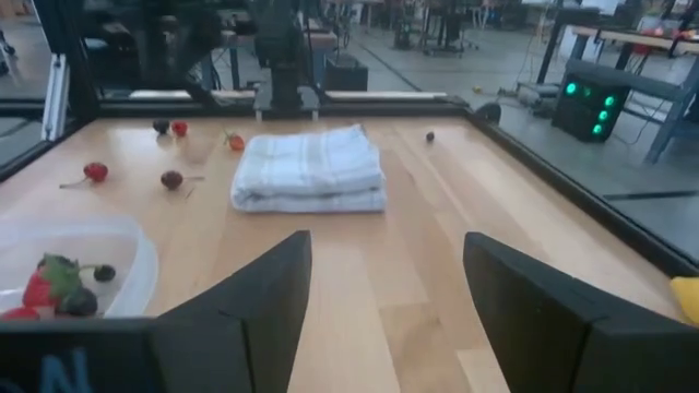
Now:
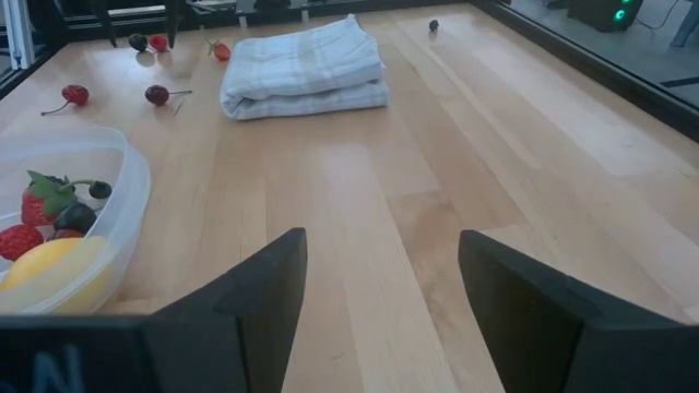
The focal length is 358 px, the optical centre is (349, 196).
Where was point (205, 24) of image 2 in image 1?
[224, 115]
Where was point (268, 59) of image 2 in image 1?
[279, 157]
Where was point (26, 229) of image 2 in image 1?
[27, 312]
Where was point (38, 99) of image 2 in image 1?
[58, 170]
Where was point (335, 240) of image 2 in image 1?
[327, 348]
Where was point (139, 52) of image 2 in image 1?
[160, 134]
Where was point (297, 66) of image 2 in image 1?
[305, 167]
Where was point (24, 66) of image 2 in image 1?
[52, 137]
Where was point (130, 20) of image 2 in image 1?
[156, 103]
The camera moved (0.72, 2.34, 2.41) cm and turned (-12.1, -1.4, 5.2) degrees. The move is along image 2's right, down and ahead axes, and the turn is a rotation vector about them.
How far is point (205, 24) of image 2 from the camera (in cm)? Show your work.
In image 1: (224, 115)
Lens distortion: small
Without the rotation = (224, 115) rotated by (12.1, 1.4, -5.2) degrees = (215, 44)
Disparity in y = 44 − 24 = 20 px
Pixels from centre = 44 − 196 = -152 px
Depth = (focal length × move down − pixels from centre × move ahead) / disparity = (358 × 2.34 − (-152) × 2.41) / 20 = (837.72 − (-366.32)) / 20 = 1204.04 / 20 = 60.2 cm
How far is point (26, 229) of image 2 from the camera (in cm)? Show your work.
In image 1: (27, 312)
Lens distortion: small
Without the rotation = (27, 312) rotated by (12.1, 1.4, -5.2) degrees = (66, 257)
Disparity in x = 66 − 26 = 40 px
Pixels from centre = 66 − 349 = -283 px
Depth = (focal length × move right − pixels from centre × move ahead) / disparity = (358 × 0.72 − (-283) × 2.41) / 40 = (257.76 − (-682.03)) / 40 = 939.79 / 40 = 23.5 cm
